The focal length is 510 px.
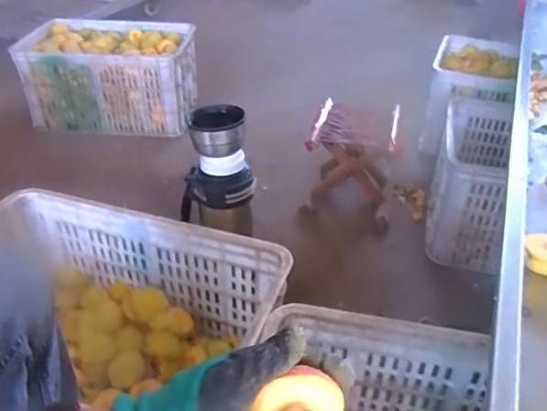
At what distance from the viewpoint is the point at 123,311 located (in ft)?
3.087

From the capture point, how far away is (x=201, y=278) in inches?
35.43

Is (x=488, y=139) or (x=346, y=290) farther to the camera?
(x=488, y=139)

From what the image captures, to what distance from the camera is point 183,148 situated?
5.145 ft

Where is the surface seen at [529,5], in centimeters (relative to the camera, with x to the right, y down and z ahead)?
(74.6, -58.4, 149.7)

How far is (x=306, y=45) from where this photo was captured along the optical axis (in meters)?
2.366

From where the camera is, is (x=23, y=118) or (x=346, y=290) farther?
(x=23, y=118)

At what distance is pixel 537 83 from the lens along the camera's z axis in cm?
101.0

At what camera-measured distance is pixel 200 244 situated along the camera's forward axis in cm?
85.5

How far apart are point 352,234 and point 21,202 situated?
743 mm

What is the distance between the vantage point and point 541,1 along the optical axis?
1.690 m

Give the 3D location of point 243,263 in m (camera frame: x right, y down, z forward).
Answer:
(-0.049, 0.095, 0.837)

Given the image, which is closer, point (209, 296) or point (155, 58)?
point (209, 296)

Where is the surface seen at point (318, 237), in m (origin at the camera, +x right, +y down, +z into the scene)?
(0.110, 0.078, 1.261)

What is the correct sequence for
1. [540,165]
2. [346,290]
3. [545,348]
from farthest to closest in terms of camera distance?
[346,290] > [540,165] > [545,348]

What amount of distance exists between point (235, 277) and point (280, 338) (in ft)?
1.674

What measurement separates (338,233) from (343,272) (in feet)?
0.559

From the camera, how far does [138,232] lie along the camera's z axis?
34.90 inches

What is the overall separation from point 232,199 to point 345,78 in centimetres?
142.1

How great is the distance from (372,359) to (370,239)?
57.4 cm

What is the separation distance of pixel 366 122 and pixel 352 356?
765 mm

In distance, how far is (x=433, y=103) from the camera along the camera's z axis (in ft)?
4.938

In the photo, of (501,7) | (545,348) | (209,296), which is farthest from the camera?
(501,7)
